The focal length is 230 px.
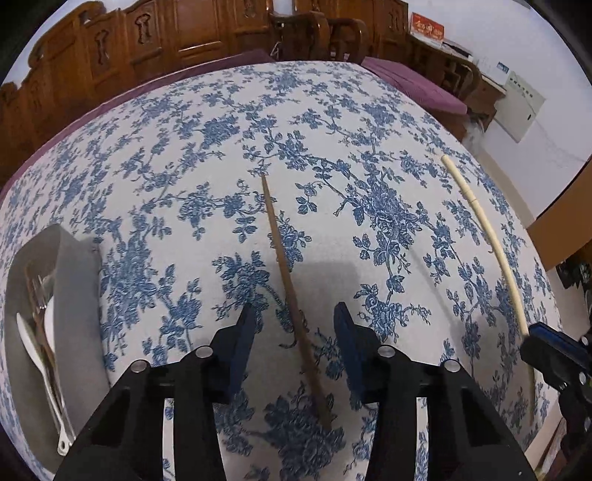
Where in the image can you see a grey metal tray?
[63, 259]

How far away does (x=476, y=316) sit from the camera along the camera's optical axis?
5.77 inches

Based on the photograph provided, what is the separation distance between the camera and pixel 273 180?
19.8 centimetres

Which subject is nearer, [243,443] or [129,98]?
[243,443]

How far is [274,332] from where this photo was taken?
139mm

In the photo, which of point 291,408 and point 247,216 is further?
point 247,216

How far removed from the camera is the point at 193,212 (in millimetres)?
178

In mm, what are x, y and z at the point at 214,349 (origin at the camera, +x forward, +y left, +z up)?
(79, 32, -38)

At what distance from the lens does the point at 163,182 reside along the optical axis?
19.4 centimetres

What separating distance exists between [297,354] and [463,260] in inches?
6.73

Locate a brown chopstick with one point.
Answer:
[281, 259]

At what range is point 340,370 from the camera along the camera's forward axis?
0.130m

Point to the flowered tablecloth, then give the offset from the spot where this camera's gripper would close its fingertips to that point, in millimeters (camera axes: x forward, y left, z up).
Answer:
(370, 130), offset (123, -97, 193)

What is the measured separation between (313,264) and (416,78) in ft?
3.563

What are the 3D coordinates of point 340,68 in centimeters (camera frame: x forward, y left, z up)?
(38.2, -10.0, 41.2)

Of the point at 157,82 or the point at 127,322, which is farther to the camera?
the point at 157,82

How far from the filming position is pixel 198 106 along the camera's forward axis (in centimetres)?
26.9

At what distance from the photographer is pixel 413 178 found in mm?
216

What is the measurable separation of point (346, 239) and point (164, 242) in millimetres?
147

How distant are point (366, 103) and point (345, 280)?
0.991ft
